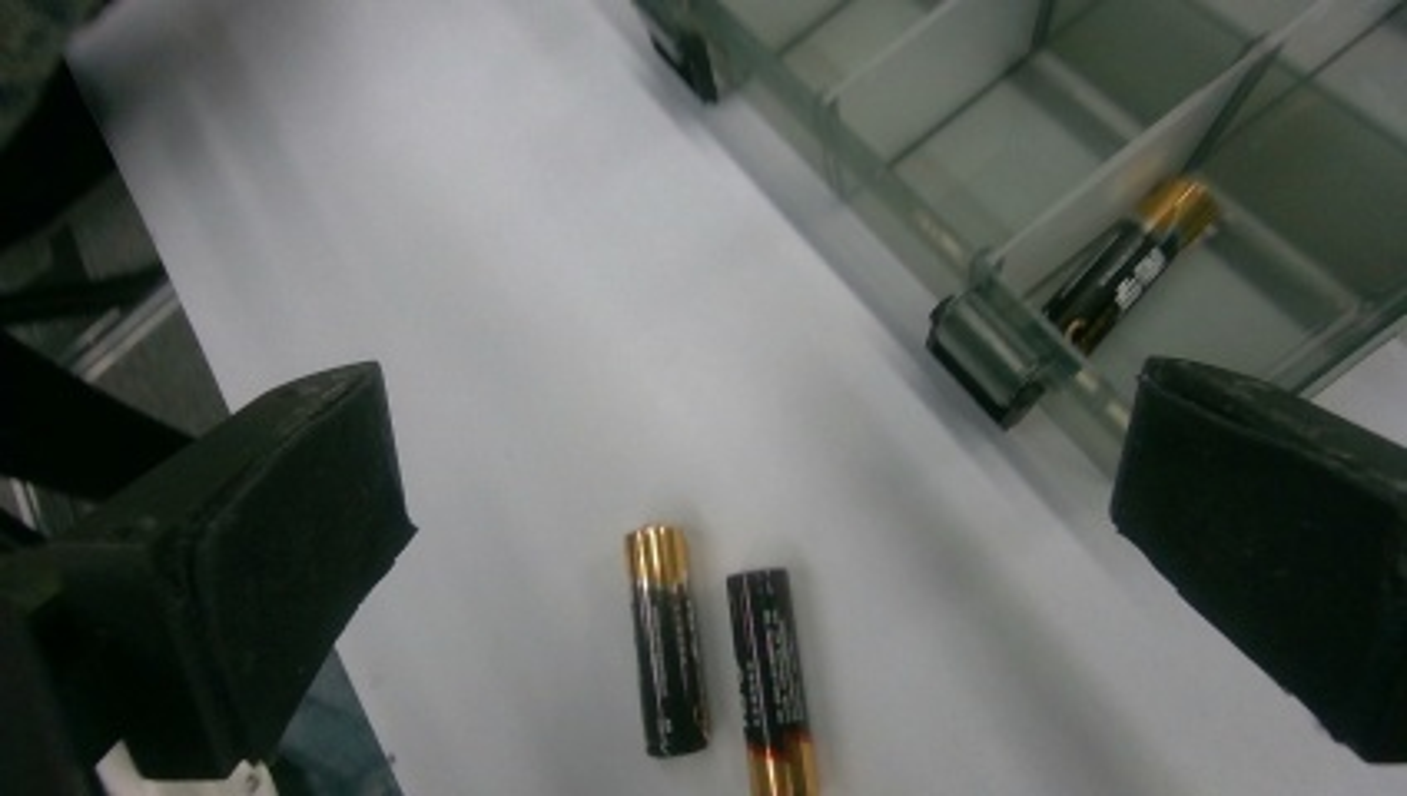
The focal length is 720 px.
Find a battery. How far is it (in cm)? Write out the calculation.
Location: (758, 588)
Edge pixels: (742, 687), (801, 680)
Size in the image = sqrt((801 - 742)^2 + (687 - 680)^2) = 59 px
Physical size ≈ 1.3 cm
Depth = focal length * physical size / size in the image = 720 * 1.3 / 59 = 15.9 cm
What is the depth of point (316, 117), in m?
0.240
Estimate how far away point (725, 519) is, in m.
0.174
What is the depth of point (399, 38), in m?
0.239
